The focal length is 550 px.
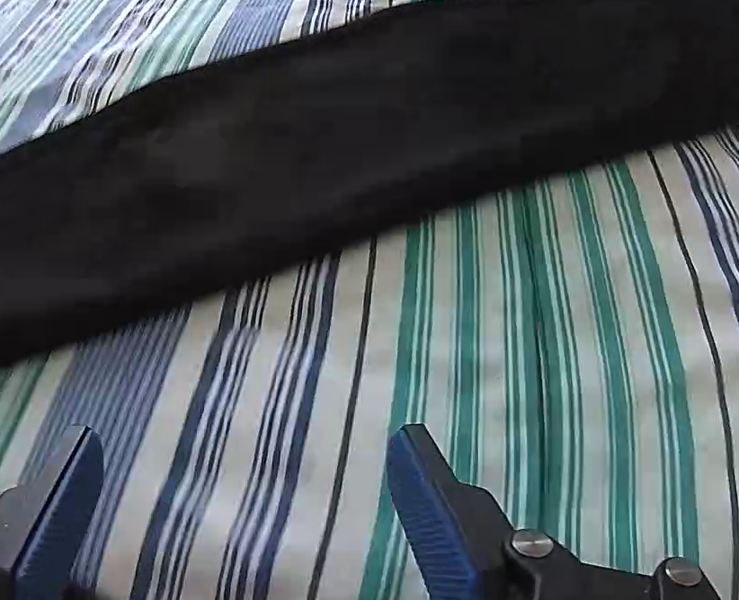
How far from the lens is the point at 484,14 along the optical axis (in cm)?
28.5

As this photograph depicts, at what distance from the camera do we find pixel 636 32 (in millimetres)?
247

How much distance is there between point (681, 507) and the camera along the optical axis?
0.130 meters

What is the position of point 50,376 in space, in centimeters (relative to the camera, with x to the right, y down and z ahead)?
(-13.1, 3.3, 20.2)

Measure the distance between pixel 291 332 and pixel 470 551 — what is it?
12.6 centimetres

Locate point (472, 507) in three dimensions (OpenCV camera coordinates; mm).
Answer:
(19, 35, 89)

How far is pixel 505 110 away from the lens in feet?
0.726

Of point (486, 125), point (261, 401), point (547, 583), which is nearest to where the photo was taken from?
point (547, 583)

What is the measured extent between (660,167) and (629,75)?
0.192ft

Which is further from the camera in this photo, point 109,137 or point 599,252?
point 109,137

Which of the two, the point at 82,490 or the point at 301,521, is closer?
the point at 82,490

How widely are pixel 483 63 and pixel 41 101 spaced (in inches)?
13.67

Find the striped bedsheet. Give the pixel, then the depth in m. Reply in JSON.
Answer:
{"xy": [594, 349], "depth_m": 0.166}

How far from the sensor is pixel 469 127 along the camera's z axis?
0.719ft

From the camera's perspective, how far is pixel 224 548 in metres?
0.149

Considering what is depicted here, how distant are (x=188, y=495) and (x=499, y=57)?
241mm

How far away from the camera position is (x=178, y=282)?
8.51 inches

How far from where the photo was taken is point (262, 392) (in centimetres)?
18.1

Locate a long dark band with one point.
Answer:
(323, 151)
